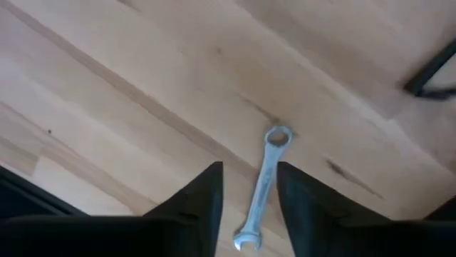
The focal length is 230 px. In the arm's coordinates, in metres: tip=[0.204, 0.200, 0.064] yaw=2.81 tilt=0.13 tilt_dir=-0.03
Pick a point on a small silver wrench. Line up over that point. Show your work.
Small silver wrench: pixel (265, 181)
Where the gripper would land: (255, 119)
Offset right in the image ≈ 0.011 m
Offset up in the image ≈ -0.051 m
Image right, in the arm's axes = (cos(yaw), sin(yaw)) = (cos(2.81), sin(2.81)) = (-0.946, 0.326)
Image up, in the arm's axes = (-sin(yaw), cos(yaw)) = (-0.326, -0.946)
Move = offset right × image right + offset up × image up = 0.011 × (-0.946, 0.326) + (-0.051) × (-0.326, -0.946) = (0.006, 0.052) m
Goal = tip + move = (0.204, 0.200) + (0.006, 0.052) = (0.210, 0.252) m
Distance to move = √(0.006² + 0.052²) = 0.052 m
Lined up before the move (within 0.02 m)? 0.052 ≥ 0.02, so no
